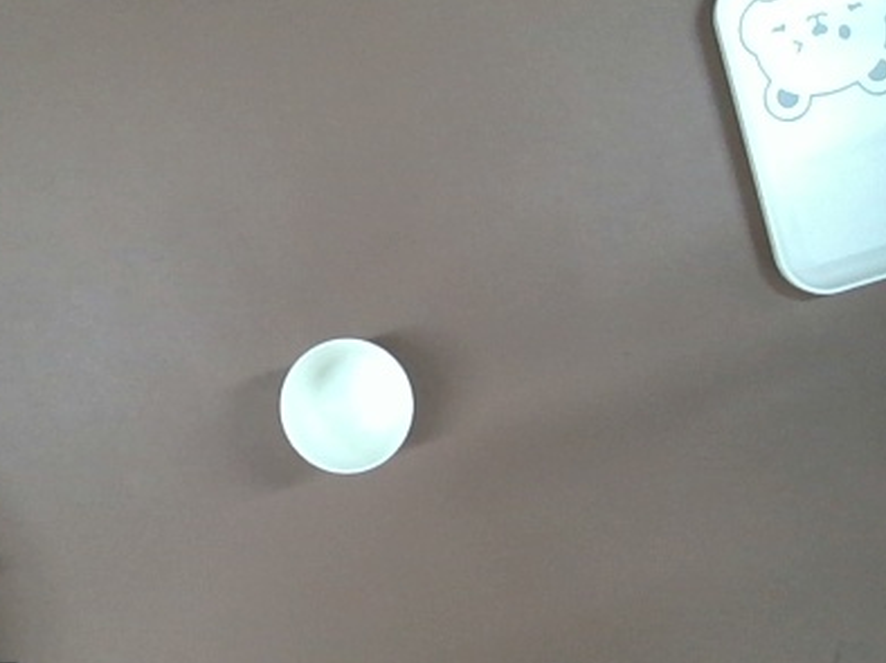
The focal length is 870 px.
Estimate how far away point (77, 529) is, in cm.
59.1
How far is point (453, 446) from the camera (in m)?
0.587
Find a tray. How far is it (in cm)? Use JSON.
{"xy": [882, 48], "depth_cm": 56.6}
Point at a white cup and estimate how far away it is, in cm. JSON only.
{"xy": [349, 403], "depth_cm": 56.1}
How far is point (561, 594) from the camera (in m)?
0.594
